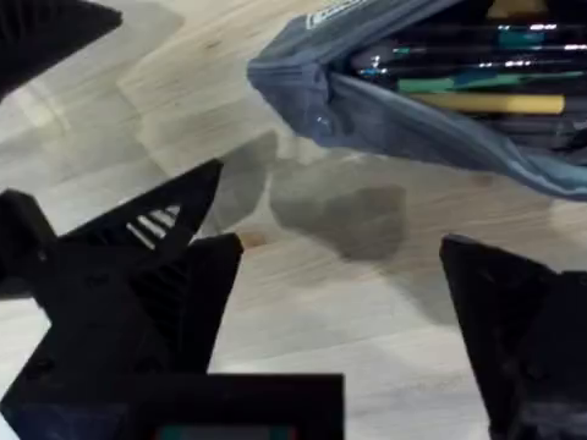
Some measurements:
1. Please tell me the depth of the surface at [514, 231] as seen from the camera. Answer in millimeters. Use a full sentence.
Looking through the camera, the surface at [514, 231] is about 287 millimeters away.
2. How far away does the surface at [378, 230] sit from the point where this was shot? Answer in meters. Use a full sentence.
From the viewpoint of this photo, the surface at [378, 230] is 0.314 meters away.
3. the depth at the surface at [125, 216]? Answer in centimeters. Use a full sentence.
The range from the camera to the surface at [125, 216] is 22.3 centimeters.
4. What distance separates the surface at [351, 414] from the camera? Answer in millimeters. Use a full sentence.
The surface at [351, 414] has a depth from the camera of 361 millimeters.
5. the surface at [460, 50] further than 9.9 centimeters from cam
Yep
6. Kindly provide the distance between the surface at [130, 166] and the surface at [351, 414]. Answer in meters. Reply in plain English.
Straight-line distance, the surface at [130, 166] to the surface at [351, 414]: 0.263 meters.
